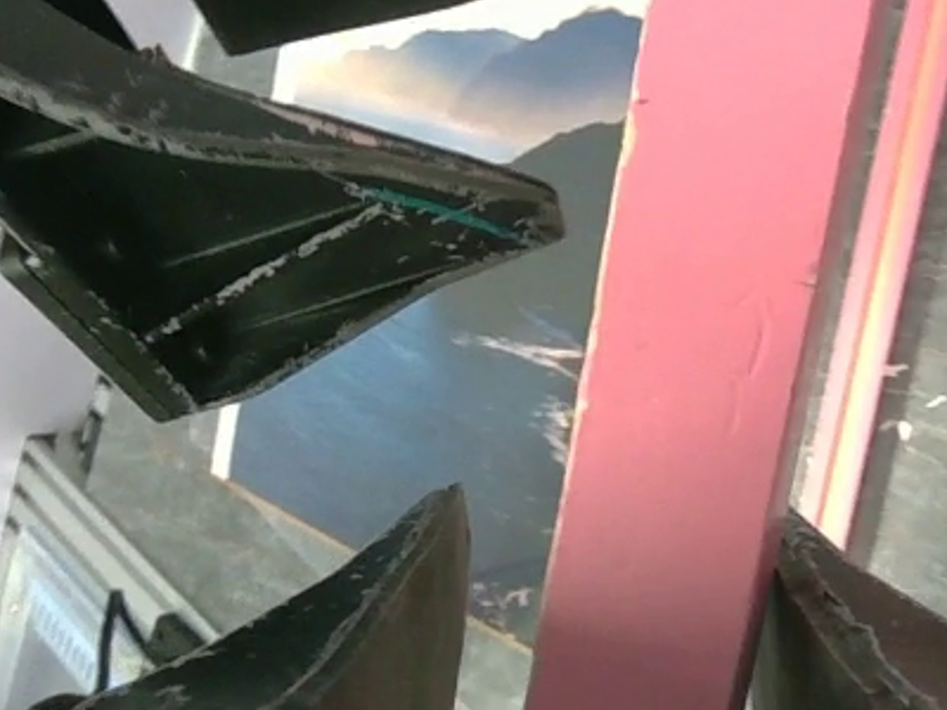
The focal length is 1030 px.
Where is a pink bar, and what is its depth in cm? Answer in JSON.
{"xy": [765, 22], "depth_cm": 10.4}
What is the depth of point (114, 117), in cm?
14.7
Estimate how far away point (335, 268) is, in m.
0.19
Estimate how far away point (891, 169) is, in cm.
40.3
